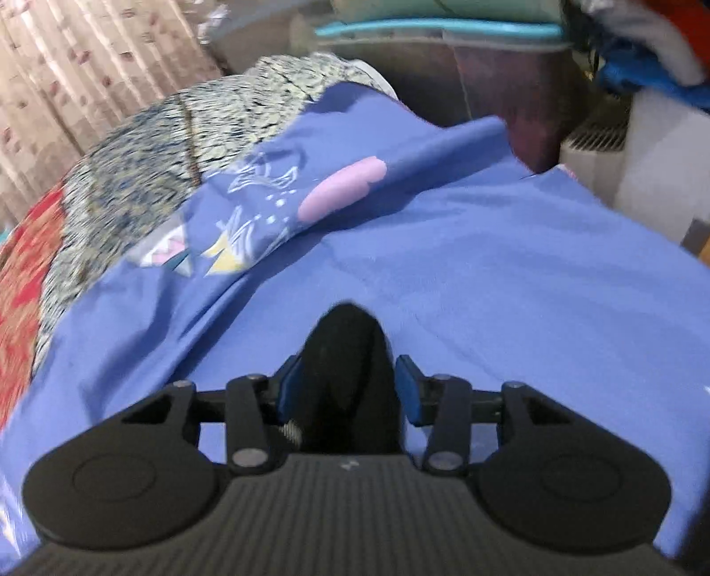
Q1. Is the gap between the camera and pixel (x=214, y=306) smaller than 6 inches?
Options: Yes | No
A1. No

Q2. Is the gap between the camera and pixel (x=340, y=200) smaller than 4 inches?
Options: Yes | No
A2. No

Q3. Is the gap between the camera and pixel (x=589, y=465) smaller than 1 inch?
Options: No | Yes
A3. No

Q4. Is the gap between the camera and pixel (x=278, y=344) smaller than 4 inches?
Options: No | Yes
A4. No

